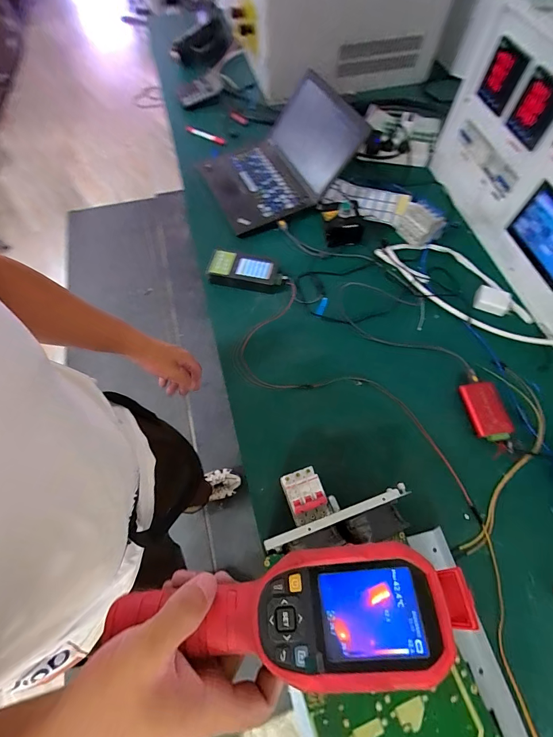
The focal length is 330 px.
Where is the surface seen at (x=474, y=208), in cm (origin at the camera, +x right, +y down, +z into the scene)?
(47.2, -38.0, 79.0)

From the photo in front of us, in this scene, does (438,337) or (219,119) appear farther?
(219,119)

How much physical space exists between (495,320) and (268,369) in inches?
19.24

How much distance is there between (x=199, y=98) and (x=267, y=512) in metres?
1.218

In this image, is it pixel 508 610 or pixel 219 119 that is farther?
pixel 219 119

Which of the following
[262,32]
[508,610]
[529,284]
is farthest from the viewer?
[262,32]

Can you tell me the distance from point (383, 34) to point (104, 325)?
1194mm

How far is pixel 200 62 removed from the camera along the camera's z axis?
1065 millimetres

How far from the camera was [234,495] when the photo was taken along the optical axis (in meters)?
1.301

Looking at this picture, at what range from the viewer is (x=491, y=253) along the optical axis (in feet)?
2.523

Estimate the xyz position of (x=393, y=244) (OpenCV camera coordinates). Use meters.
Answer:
(0.284, -0.300, 0.804)

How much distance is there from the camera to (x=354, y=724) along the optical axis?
0.380 metres

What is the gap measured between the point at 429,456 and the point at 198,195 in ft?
2.775

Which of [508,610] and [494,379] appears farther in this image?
[494,379]

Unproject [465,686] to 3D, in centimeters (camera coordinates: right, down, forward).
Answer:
(22.5, 37.8, 39.4)

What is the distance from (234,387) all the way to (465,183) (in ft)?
2.484

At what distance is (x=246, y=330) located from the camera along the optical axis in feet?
2.288

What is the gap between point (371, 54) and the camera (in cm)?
103.8

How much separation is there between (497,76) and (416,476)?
812mm

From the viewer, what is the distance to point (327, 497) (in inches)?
19.42

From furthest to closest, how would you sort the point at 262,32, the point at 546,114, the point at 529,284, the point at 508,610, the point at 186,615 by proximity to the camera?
the point at 262,32 → the point at 529,284 → the point at 546,114 → the point at 508,610 → the point at 186,615

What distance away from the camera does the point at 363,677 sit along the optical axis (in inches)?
7.57

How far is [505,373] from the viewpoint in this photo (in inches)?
25.11
